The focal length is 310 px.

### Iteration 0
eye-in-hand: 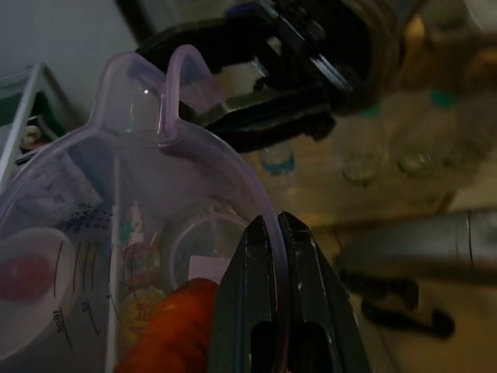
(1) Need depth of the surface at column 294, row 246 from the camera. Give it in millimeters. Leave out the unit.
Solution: 82

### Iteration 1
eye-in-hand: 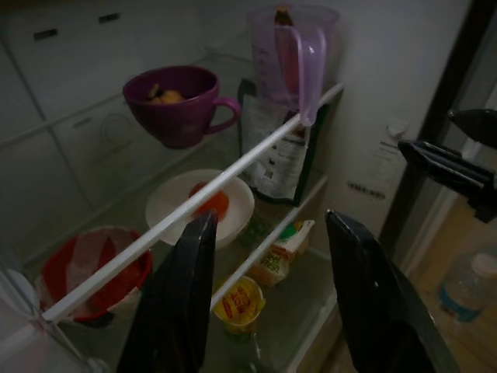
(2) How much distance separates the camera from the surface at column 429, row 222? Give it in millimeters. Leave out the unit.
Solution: 491

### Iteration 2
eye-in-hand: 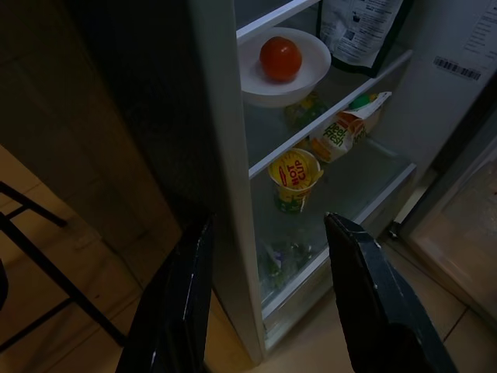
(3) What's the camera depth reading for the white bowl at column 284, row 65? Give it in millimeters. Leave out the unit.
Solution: 454
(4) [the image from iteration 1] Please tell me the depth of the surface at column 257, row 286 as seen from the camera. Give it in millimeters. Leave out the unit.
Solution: 561

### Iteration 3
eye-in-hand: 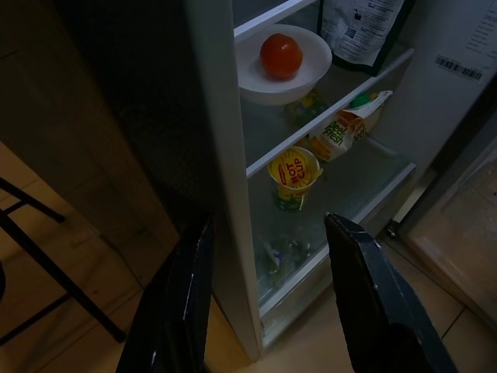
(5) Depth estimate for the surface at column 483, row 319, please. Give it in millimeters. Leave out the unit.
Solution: 763
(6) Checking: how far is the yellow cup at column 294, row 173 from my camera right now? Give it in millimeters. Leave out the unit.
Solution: 571
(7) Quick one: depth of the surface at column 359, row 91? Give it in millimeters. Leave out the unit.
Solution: 468
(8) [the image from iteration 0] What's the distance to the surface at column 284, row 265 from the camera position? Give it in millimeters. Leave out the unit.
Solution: 81
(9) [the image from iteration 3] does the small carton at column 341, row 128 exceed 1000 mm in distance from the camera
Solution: No
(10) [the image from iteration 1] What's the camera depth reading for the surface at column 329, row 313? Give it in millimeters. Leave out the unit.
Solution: 621
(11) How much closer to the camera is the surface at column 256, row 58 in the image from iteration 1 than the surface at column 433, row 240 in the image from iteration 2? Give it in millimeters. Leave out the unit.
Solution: 348
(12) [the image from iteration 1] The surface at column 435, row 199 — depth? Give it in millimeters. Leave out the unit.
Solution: 474
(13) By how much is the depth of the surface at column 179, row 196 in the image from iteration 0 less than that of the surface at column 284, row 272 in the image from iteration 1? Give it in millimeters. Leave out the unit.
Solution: 384
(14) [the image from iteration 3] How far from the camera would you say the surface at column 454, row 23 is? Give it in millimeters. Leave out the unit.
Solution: 467
